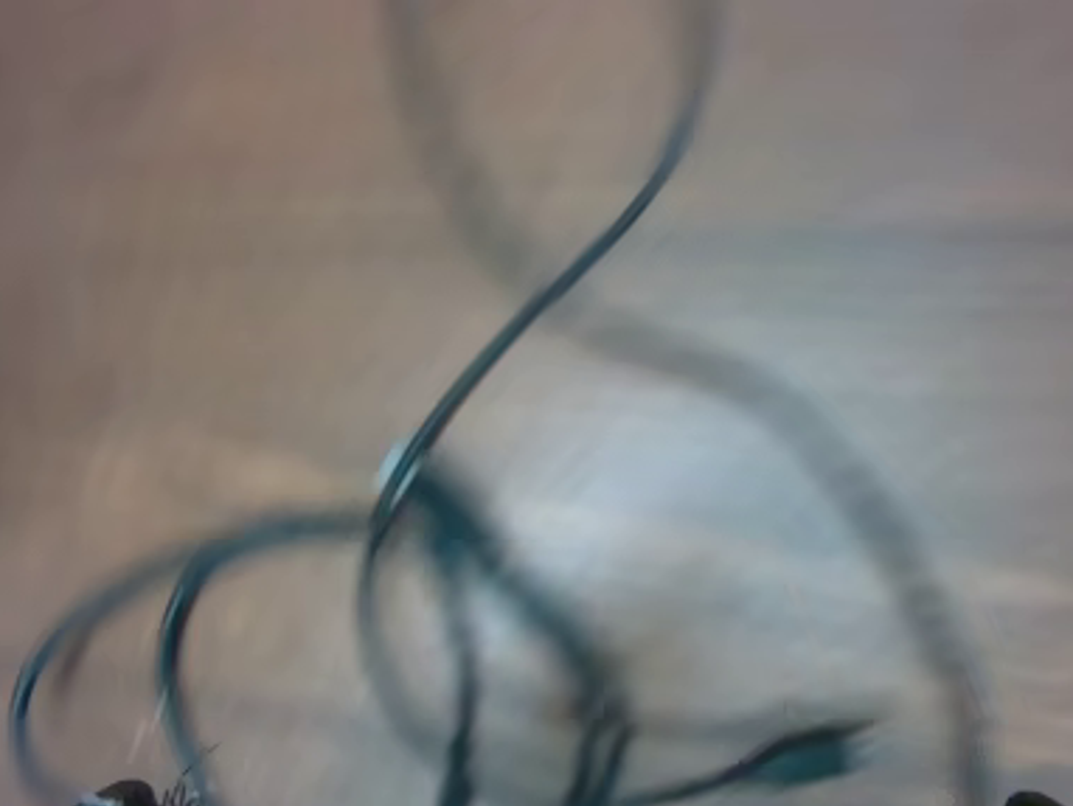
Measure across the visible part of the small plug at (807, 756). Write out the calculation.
Actual size ≈ 3.3 cm
Edges: (749, 771), (855, 744)
Size in pixels = √((855 − 749)² + (771 − 744)²) = 109 px
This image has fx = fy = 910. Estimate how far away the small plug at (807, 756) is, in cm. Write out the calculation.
Depth = focal length × actual size ÷ size in pixels = 910 × 3.3 ÷ 109 = 27.6 cm
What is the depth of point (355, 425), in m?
0.293
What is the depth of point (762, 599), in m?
0.279
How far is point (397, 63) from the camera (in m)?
0.305
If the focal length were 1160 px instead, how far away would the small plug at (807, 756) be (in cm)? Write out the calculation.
Depth = focal length × actual size ÷ size in pixels = 1160 × 3.3 ÷ 109 = 35.1 cm
